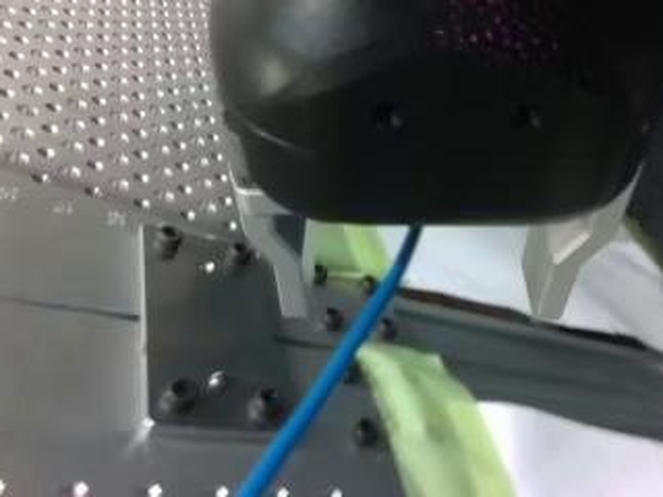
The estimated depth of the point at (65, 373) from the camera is 199 millimetres.
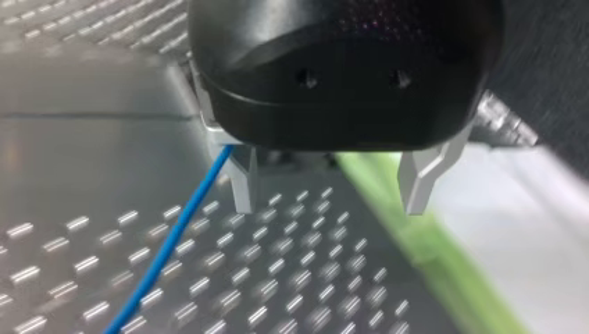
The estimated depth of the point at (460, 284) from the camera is 255 millimetres.
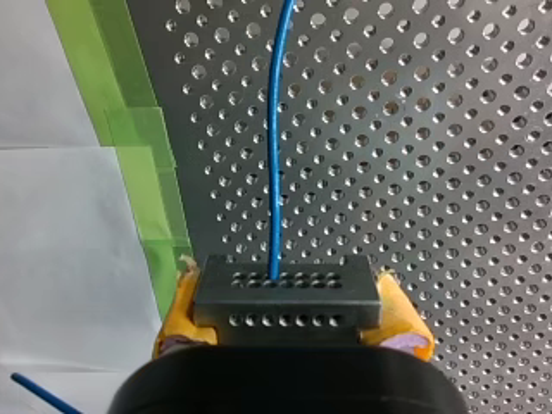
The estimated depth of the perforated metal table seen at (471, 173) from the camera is 358 millimetres.
